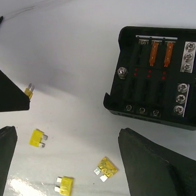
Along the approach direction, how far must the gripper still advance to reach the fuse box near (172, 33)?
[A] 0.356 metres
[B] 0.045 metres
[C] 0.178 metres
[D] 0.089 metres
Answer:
[D] 0.089 metres
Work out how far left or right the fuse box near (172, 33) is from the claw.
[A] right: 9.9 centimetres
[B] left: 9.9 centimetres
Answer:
[A] right: 9.9 centimetres
